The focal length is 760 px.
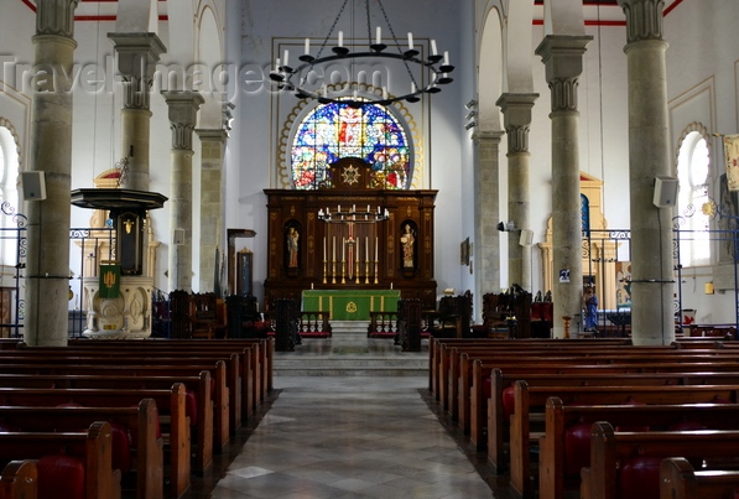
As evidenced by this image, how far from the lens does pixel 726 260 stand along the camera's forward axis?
1733 cm

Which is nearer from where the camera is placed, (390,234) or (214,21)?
(214,21)

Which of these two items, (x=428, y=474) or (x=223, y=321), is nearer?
(x=428, y=474)

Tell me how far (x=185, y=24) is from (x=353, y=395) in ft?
30.8

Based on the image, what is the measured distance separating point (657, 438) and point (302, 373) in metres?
9.36

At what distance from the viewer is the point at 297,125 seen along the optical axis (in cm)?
2279

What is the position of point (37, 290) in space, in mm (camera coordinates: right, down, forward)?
(-3691, 455, 8327)

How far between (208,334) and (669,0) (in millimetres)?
15326

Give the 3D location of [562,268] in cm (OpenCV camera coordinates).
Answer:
(307, 29, 1217)

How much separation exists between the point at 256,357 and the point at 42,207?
2953 mm

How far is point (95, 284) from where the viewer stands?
11649 mm

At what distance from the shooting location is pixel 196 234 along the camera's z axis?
66.1 feet

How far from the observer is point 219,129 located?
18.2 m

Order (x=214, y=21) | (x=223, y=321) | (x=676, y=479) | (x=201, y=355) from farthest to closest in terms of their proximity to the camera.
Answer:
1. (x=214, y=21)
2. (x=223, y=321)
3. (x=201, y=355)
4. (x=676, y=479)

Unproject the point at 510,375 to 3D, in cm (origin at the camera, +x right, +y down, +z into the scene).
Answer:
(102, 91, 552)

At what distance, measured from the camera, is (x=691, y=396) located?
15.0 feet

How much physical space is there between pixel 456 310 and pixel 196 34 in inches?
309

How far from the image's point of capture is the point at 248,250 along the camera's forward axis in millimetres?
21532

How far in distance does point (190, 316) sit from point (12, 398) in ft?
31.3

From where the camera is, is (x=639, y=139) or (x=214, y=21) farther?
(x=214, y=21)

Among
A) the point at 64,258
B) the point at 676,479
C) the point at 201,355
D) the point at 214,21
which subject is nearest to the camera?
the point at 676,479

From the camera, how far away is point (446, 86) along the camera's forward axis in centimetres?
2295

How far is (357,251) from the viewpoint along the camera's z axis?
2205cm
